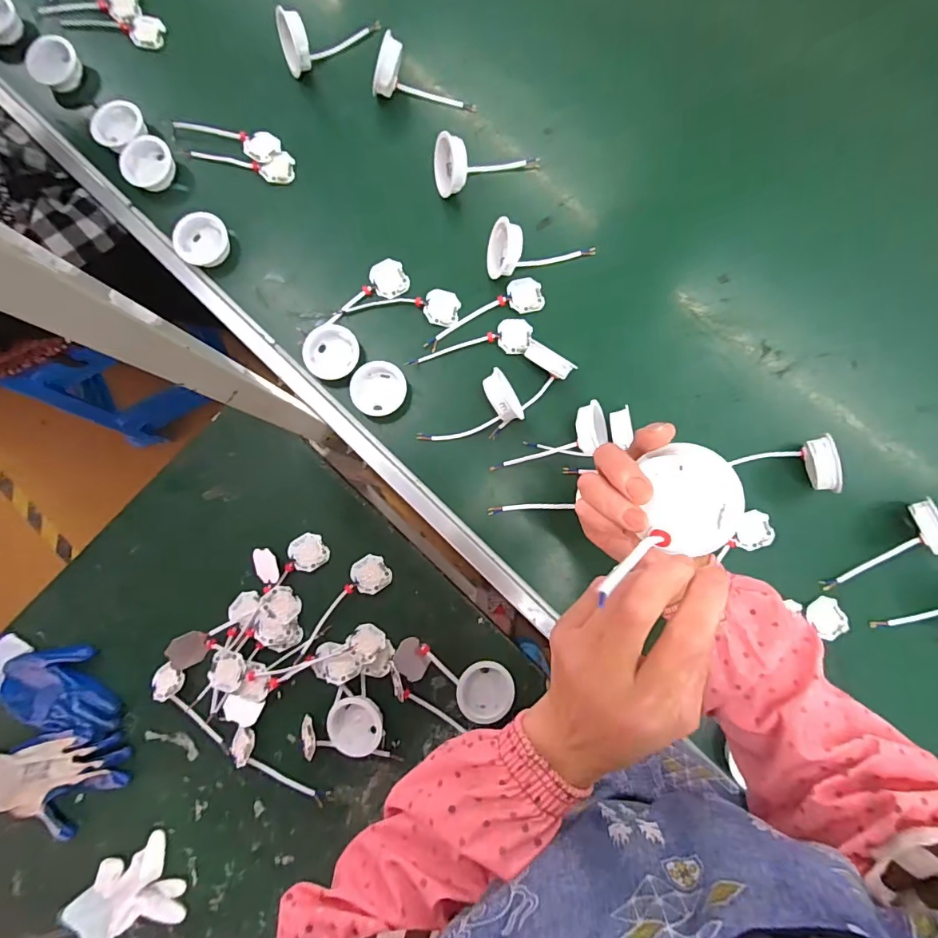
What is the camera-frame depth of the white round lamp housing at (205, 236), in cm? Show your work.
Opposite edges: (171, 239), (230, 239)
Actual size across the view ≈ 8.3 cm
Size in pixels = 230 - 171 = 59 px
Focal length ≈ 470 px
Depth = focal length × actual size / size in pixels = 470 × 8.3 / 59 = 66.1 cm
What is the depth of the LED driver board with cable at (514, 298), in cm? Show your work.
Opposite edges: (426, 343), (545, 302)
Actual size across the view ≈ 17.2 cm
Size in pixels = √((545 - 426)² + (343 - 302)²) = 126 px
Depth = focal length × actual size / size in pixels = 470 × 17.2 / 126 = 64.2 cm
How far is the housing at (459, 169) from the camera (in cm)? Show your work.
Opposite edges: (438, 192), (537, 159)
Actual size across the view ≈ 14.4 cm
Size in pixels = √((537 - 438)² + (192 - 159)²) = 104 px
Depth = focal length × actual size / size in pixels = 470 × 14.4 / 104 = 65.1 cm
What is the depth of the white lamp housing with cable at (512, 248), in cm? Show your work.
Opposite edges: (488, 275), (594, 248)
Actual size across the view ≈ 14.5 cm
Size in pixels = √((594 - 488)² + (275 - 248)²) = 109 px
Depth = focal length × actual size / size in pixels = 470 × 14.5 / 109 = 62.5 cm
